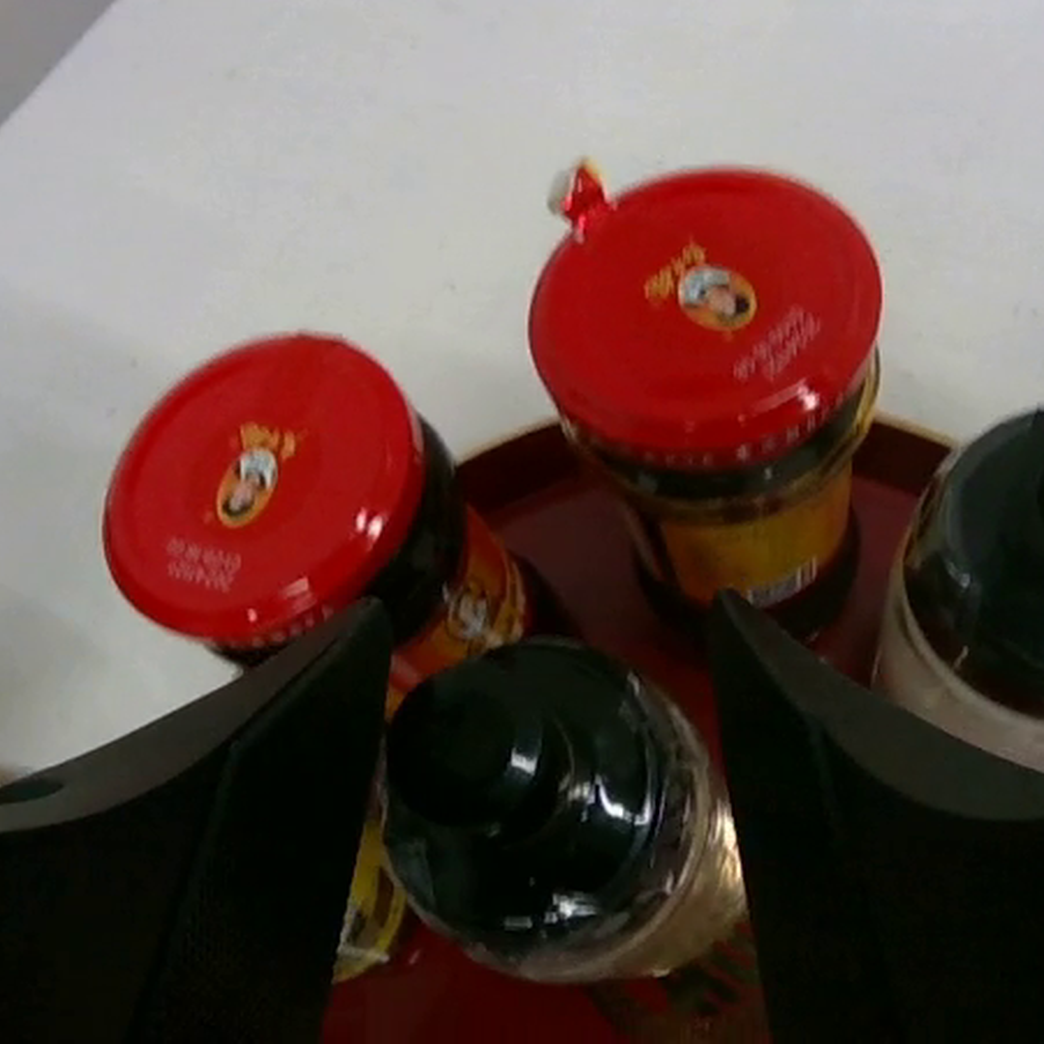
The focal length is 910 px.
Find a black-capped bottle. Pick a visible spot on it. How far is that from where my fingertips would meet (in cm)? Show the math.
Where the fingertips would meet: at (547, 614), depth ≈ 14.9 cm
Black-capped bottle: at (556, 802), depth ≈ 14.1 cm
Ahead = object depth - fingertip depth = 14.1 - 14.9 = -0.8 cm
Right of the fingertips ≈ 0.2 cm
Down from the fingertips ≈ 2.8 cm
Distance = √(ahead² + right² + down²) = √((-0.8)² + 0.2² + 2.8²) = 2.9 cm
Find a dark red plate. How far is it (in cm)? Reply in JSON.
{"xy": [552, 510], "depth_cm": 30.6}
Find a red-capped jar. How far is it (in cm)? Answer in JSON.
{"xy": [704, 315], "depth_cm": 16.5}
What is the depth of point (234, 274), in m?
0.403
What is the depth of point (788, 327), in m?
0.160
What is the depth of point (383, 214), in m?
0.396
